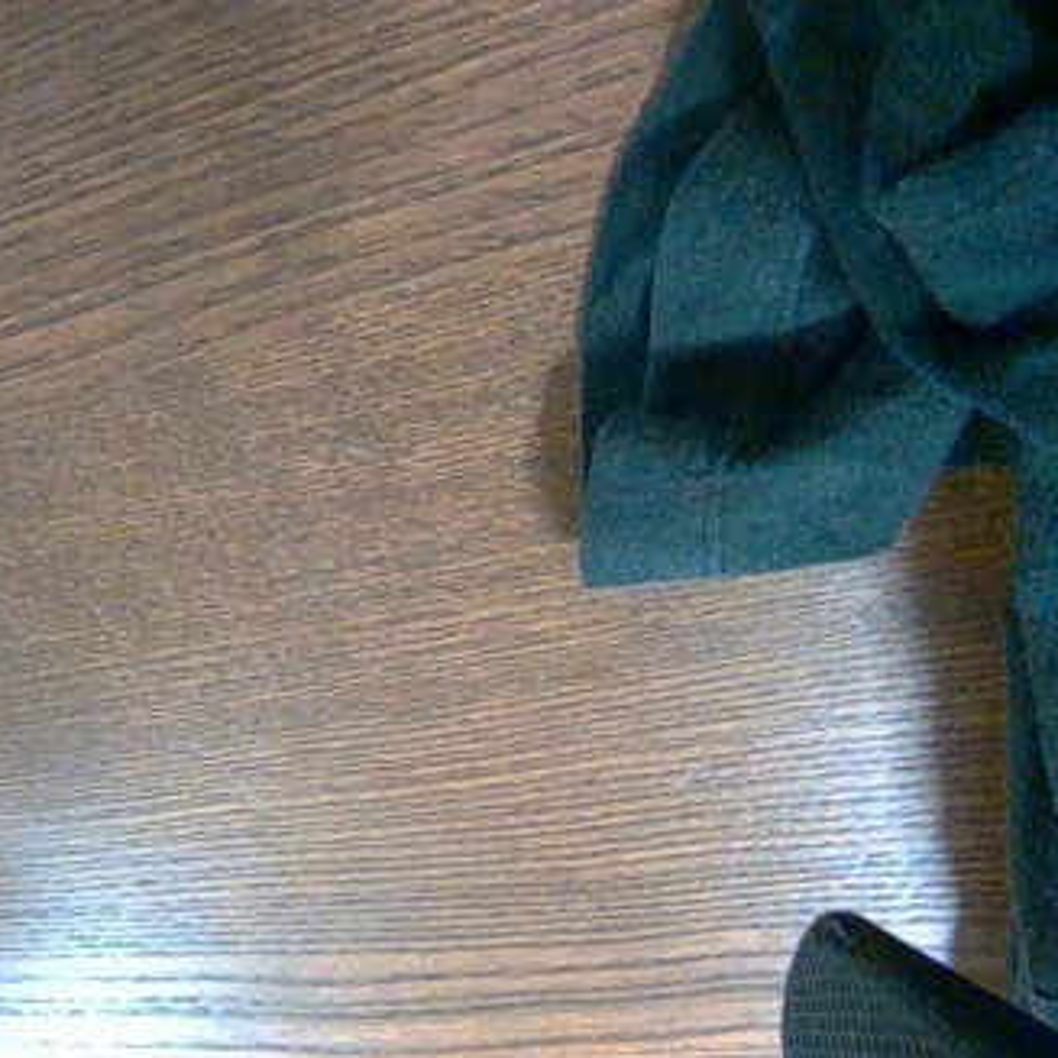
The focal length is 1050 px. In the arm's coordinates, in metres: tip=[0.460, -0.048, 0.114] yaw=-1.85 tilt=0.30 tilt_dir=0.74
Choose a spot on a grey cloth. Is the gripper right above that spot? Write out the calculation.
Grey cloth: at (1020, 224)
Going straight down, the gripper lands at: (534, 595)
Error right in the picture ≈ 0.065 m
Error up in the picture ≈ 0.068 m
Picture right, in the arm's axes = (cos(yaw), sin(yaw)) = (cos(-1.85), sin(-1.85)) = (-0.276, -0.961)
Picture up, in the arm's axes = (-sin(yaw), cos(yaw)) = (0.961, -0.276)
Move = error right × picture right + error up × picture up = 0.065 × (-0.276, -0.961) + 0.068 × (0.961, -0.276) = (0.047, -0.081) m
Goal = tip + move = (0.460, -0.048) + (0.047, -0.081) = (0.507, -0.129) m
Distance to move = √(0.047² + (-0.081)²) = 0.094 m
Lined up (within 0.02 m)? 0.094 ≥ 0.02, so no
